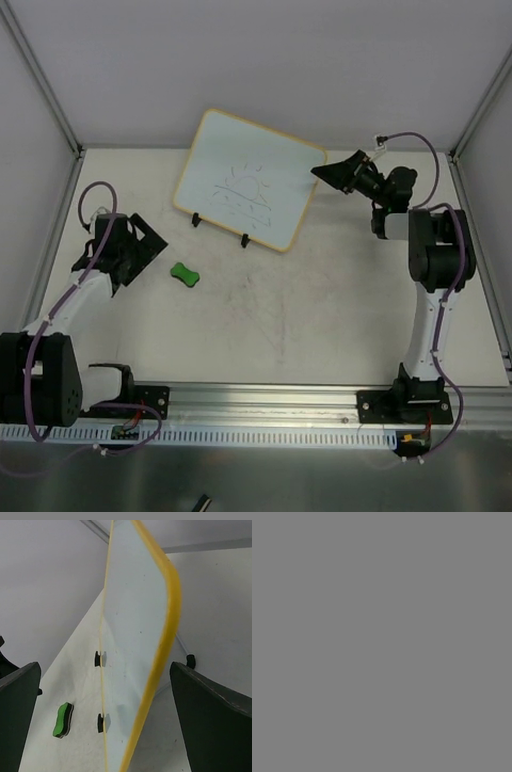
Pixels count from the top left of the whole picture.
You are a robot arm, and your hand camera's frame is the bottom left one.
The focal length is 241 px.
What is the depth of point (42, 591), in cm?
81.0
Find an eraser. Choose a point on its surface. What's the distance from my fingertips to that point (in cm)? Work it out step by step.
Where the fingertips would meet: at (104, 669), depth: about 14.9 cm
Eraser: at (63, 719), depth: about 50.2 cm
Ahead = object depth - fingertip depth = 50.2 - 14.9 = 35.3 cm
Right of the fingertips: about -8.8 cm
Down from the fingertips: about 14.8 cm
Total distance = sqrt(ahead^2 + right^2 + down^2) = sqrt(35.3^2 + (-8.8)^2 + 14.8^2) = 39.3 cm
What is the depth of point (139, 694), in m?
0.162
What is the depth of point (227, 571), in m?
0.364
